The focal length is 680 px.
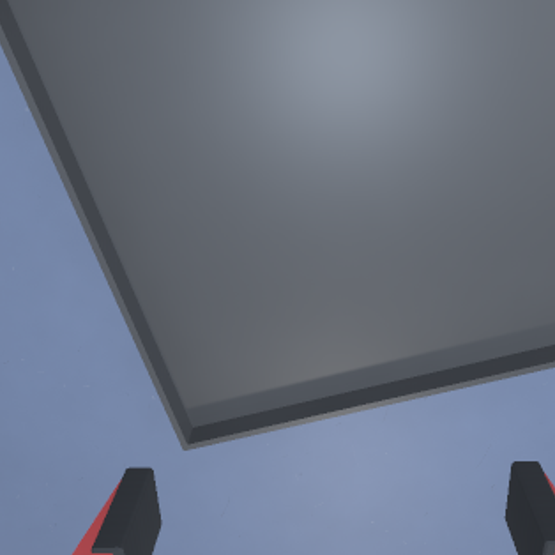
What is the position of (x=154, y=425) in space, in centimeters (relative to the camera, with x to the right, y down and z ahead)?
(-8.2, 9.8, 45.1)

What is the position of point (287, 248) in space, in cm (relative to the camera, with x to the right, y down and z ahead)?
(0.6, -1.6, 39.5)

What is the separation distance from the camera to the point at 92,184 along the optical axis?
390 mm

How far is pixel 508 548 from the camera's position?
1.544 feet

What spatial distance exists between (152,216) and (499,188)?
19.4 cm

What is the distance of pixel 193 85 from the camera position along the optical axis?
36.6 centimetres

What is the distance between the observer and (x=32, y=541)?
49.7 cm

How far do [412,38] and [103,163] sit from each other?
17.6 centimetres

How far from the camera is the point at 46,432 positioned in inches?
18.06

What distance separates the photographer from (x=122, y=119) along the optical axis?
376 mm

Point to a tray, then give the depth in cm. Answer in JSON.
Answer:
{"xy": [368, 117], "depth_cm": 36.5}

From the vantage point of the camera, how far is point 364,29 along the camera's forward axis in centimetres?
35.0

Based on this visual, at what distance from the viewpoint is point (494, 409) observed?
428 millimetres
